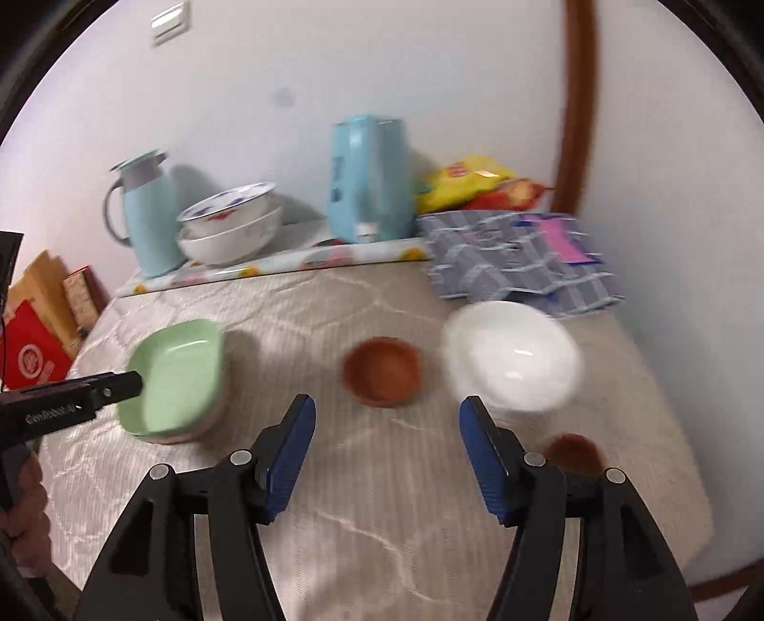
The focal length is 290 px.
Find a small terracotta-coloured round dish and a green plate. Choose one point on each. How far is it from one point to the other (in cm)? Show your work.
Small terracotta-coloured round dish: at (380, 369), depth ≈ 27.8 cm
Green plate: at (179, 363), depth ≈ 28.0 cm
Offset in the image plane ≈ 23.9 cm
Depth offset = 28.0 - 27.8 = 0.2 cm
Distance = √(offset in the image plane² + depth offset²) = √(23.9² + 0.2²) = 23.9 cm
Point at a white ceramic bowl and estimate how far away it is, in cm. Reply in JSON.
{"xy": [507, 354], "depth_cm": 27.2}
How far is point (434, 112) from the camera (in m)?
0.444
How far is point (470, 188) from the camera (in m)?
0.446
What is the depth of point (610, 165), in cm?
39.1
